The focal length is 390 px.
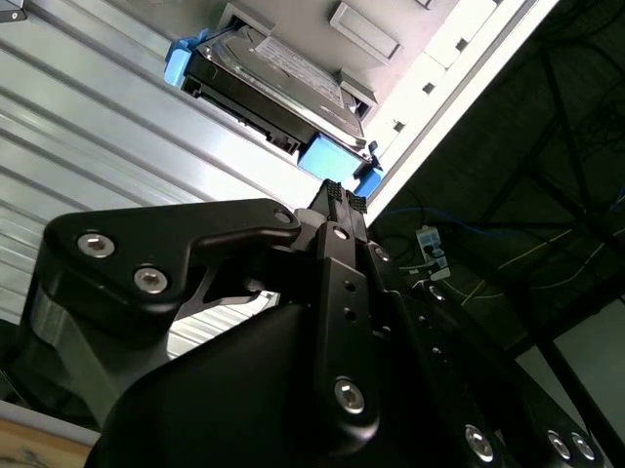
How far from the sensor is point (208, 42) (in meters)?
0.185

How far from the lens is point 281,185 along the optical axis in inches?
14.89

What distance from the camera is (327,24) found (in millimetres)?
292

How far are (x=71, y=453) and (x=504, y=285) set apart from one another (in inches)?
59.01

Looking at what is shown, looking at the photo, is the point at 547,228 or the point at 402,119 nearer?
the point at 402,119

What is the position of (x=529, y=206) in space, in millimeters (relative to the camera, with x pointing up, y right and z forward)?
(86, 723, 1268)

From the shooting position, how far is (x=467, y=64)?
316mm

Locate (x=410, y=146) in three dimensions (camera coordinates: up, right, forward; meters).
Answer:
(0.079, 0.092, 0.357)

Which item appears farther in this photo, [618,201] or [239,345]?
[618,201]

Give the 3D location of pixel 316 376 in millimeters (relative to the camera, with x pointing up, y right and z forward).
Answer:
(-24, 1, 65)

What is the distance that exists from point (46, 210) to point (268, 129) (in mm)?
327

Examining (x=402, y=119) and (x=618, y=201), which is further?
(x=618, y=201)

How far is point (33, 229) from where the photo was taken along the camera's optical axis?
40.8 cm

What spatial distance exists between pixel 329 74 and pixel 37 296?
27.8cm

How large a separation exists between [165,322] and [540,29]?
1276 millimetres

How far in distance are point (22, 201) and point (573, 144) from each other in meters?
1.230

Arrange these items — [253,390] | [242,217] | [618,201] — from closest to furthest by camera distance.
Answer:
[253,390] < [242,217] < [618,201]

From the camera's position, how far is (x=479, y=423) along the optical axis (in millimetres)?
71

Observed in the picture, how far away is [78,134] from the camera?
1.153ft

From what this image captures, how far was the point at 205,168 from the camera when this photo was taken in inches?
14.51

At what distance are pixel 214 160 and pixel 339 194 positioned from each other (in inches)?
9.31

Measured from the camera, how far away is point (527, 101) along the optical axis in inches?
43.91

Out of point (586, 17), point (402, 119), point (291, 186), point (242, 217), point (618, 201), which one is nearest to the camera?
point (242, 217)
